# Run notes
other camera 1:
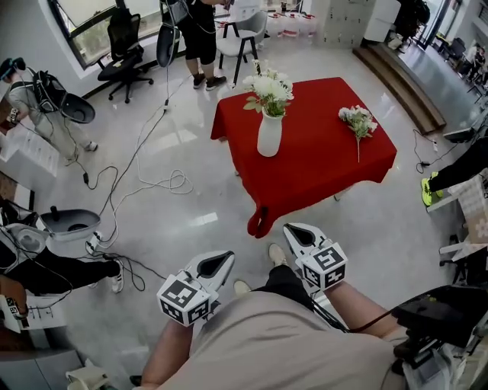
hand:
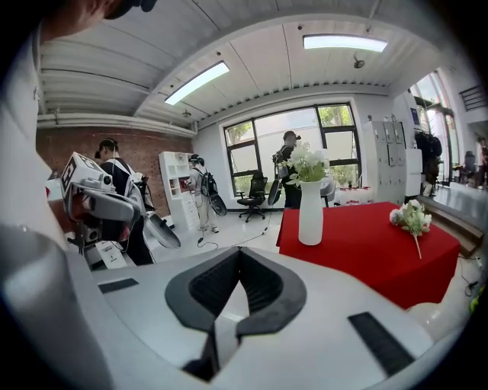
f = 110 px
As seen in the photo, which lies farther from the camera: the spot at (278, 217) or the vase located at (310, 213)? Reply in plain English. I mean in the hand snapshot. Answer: The spot at (278, 217).
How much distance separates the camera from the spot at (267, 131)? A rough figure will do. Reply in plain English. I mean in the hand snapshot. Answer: 2.9m from the camera.
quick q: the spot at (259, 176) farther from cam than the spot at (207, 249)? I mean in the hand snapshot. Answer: Yes.
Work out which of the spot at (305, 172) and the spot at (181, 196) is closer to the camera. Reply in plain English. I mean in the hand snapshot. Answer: Looks like the spot at (305, 172).
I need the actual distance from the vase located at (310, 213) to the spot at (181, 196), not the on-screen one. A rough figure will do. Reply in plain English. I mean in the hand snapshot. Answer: It's about 2.8m.
